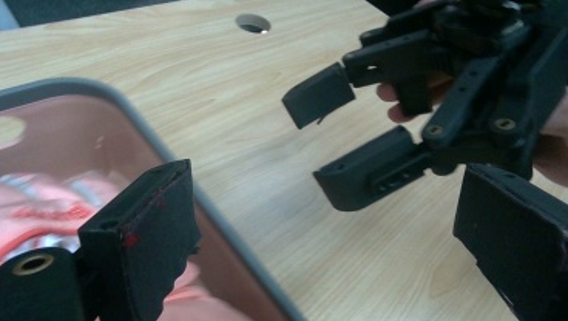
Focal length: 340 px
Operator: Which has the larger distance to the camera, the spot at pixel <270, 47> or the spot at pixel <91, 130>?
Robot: The spot at pixel <270, 47>.
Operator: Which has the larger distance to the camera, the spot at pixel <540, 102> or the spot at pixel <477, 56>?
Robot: The spot at pixel <477, 56>.
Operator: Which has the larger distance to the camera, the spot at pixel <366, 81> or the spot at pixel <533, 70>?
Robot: The spot at pixel <366, 81>.
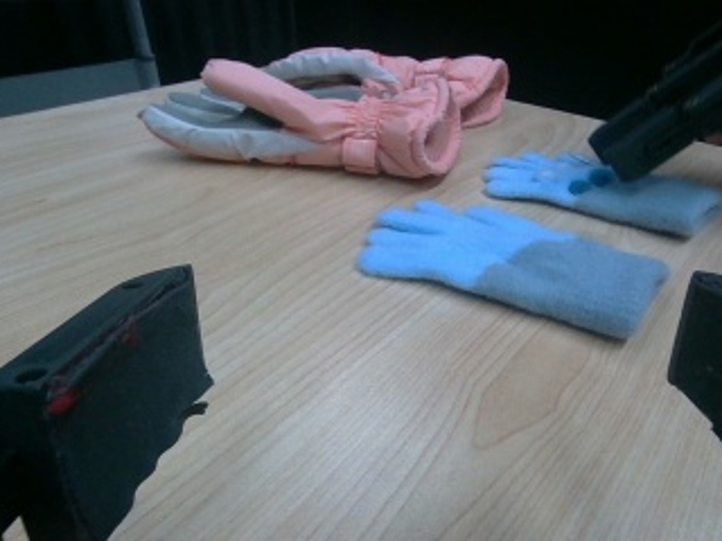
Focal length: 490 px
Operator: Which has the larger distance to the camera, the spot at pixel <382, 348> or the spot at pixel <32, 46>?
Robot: The spot at pixel <32, 46>.
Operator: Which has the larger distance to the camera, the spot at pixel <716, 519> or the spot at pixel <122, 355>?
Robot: The spot at pixel <716, 519>.
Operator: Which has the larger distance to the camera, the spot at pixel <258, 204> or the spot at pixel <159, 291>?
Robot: The spot at pixel <258, 204>.
